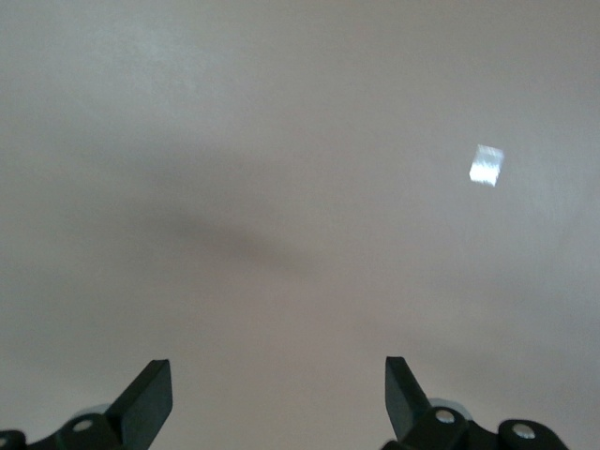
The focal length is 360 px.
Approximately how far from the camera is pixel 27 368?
43.3 cm

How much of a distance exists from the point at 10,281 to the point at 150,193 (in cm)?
20.5

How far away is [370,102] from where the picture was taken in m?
0.341

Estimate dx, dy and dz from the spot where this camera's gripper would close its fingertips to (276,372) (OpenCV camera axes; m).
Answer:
(-0.019, 0.095, 0.234)

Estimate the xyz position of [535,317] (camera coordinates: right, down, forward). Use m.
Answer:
(0.231, 0.088, 0.357)

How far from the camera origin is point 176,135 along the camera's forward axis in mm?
367

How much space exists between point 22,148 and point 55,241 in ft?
0.343

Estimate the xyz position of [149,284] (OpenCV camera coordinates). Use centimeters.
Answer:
(-16.9, 6.1, 39.8)

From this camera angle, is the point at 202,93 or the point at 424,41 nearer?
the point at 424,41

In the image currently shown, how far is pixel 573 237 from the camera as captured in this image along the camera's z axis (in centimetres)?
34.1

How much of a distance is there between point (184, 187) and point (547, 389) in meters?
0.426

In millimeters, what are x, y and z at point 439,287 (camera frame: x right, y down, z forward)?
(136, 58, 363)

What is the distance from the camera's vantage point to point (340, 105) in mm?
345

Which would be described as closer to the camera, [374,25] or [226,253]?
[374,25]

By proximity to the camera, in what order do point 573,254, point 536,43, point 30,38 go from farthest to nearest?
point 30,38
point 573,254
point 536,43

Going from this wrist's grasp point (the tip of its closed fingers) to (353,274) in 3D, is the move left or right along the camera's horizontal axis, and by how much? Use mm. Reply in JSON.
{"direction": "right", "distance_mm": 62}

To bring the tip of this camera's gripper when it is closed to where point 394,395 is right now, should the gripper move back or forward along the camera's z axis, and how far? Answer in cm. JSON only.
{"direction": "back", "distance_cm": 3.1}

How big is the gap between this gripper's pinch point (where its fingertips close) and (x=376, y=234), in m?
0.221

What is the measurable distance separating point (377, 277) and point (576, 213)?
0.194 m

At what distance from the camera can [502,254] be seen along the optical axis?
0.351 metres

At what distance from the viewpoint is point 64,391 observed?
17.03 inches

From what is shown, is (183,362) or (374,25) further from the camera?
(183,362)

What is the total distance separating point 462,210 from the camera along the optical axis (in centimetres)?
34.8

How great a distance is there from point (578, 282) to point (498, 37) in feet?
0.793

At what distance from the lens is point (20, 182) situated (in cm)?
39.4

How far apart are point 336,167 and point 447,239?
0.426 feet

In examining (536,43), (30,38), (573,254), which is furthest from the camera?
(30,38)
